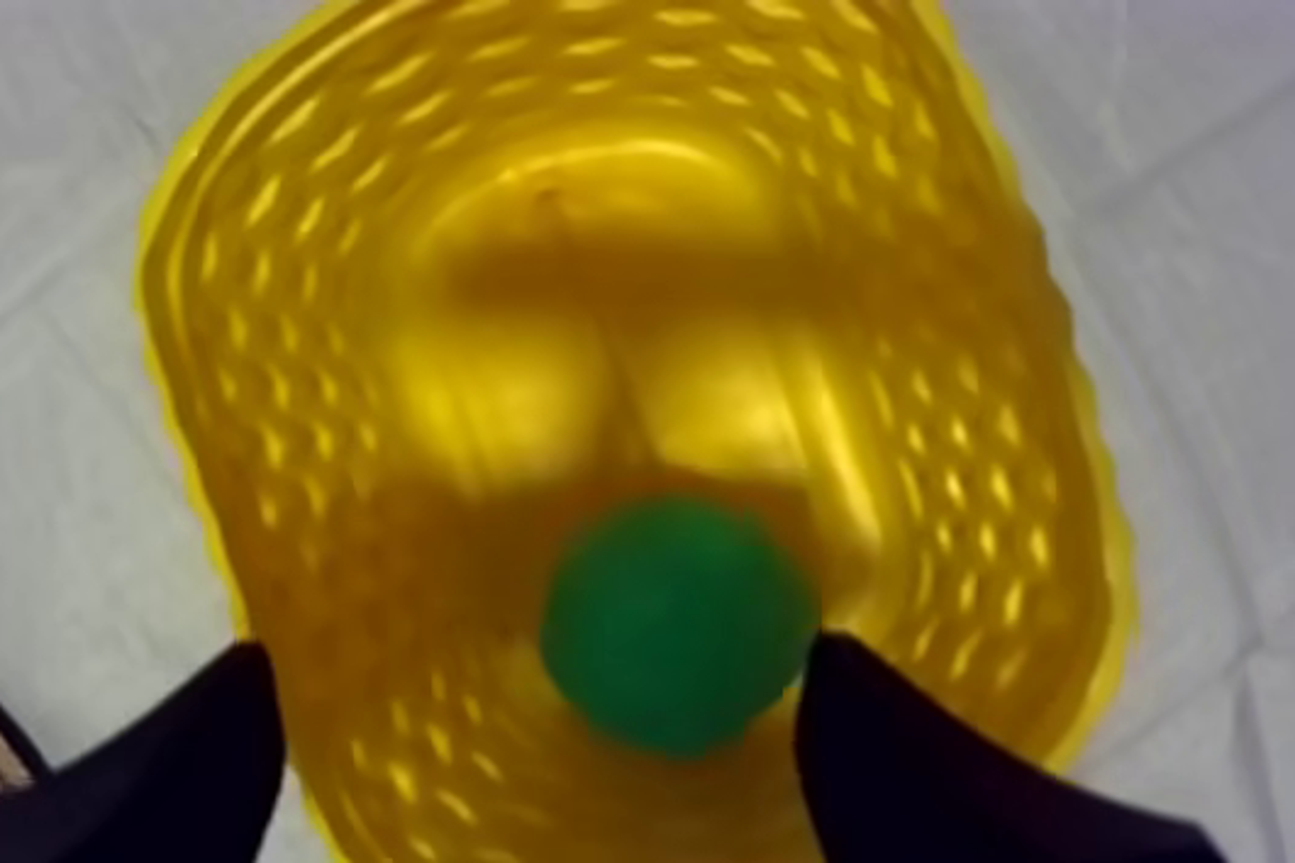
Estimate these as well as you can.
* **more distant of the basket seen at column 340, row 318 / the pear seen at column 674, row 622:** basket
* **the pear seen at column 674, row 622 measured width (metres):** 0.06
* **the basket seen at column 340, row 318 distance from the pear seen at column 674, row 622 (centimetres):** 13
